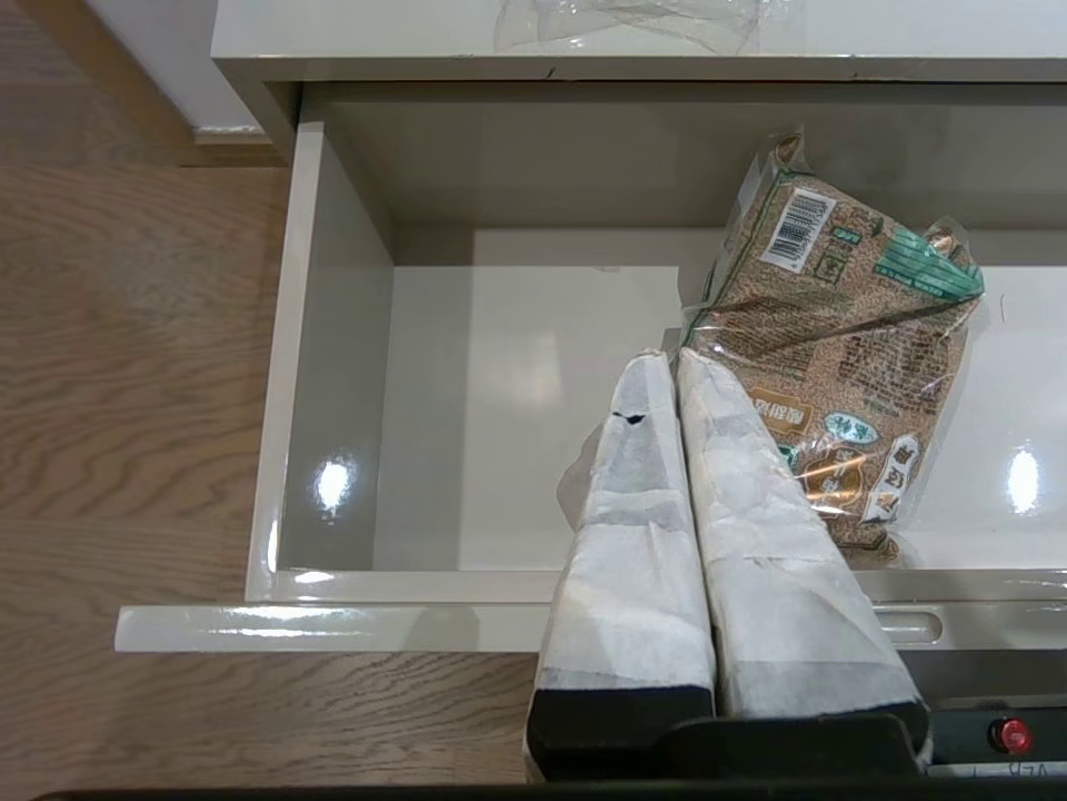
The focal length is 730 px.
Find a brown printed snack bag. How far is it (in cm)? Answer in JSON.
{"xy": [843, 296], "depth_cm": 50.4}
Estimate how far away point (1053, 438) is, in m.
0.542
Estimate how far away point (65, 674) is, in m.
0.907
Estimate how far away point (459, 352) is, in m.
0.558
